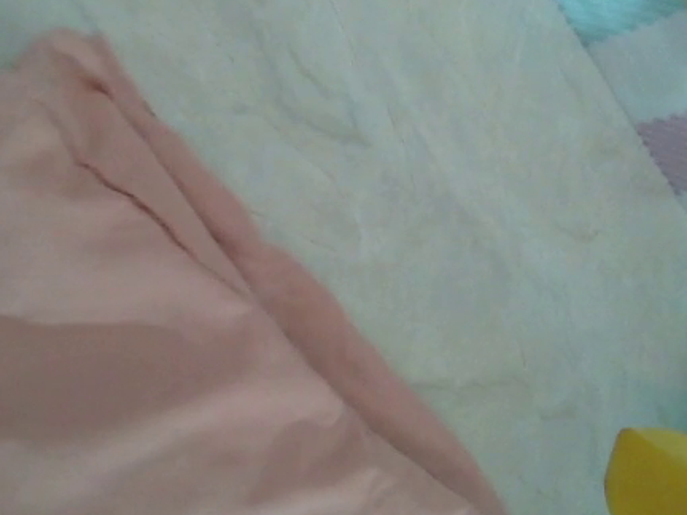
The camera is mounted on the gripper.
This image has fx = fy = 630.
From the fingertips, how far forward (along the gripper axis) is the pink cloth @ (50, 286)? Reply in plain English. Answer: The approach-axis offset between the TCP and the pink cloth @ (50, 286) is 12.8 centimeters.
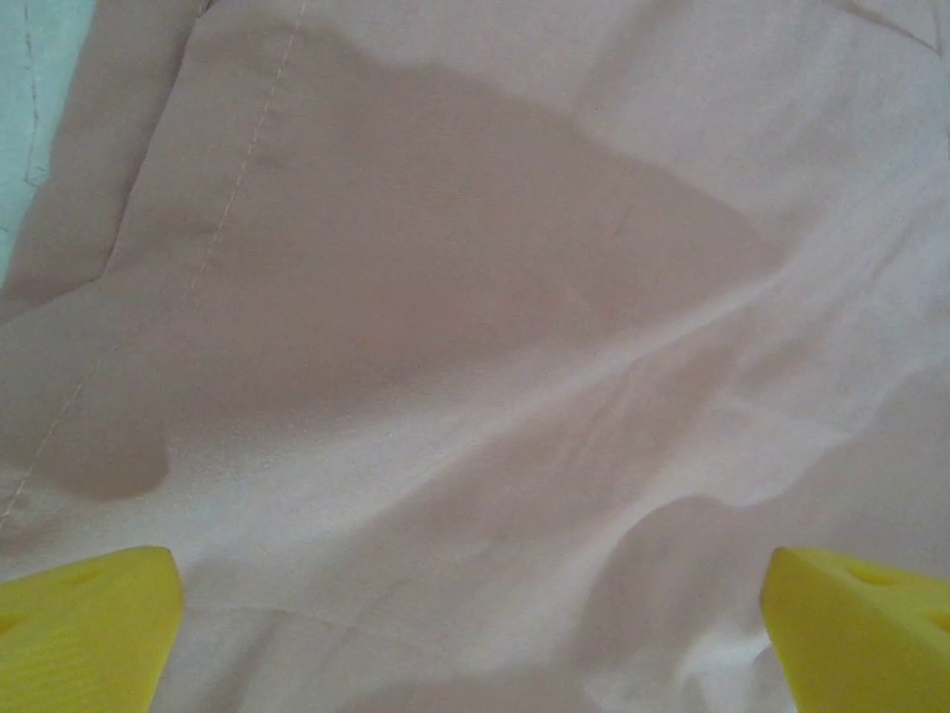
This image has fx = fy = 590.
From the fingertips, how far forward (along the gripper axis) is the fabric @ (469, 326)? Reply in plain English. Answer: The approach-axis offset between the TCP and the fabric @ (469, 326) is 7.9 centimeters.
